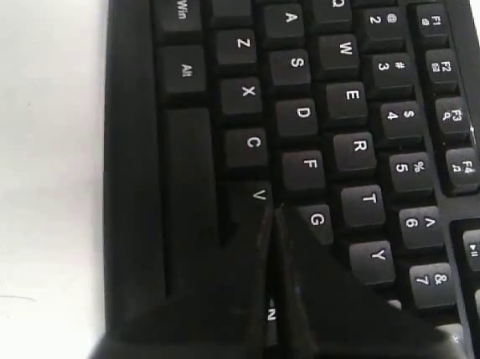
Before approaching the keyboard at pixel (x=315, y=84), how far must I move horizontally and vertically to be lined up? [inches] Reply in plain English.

That's 0.7in to the right and 1.6in up.

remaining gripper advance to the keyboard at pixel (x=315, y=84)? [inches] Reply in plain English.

Around 1.9in forward.

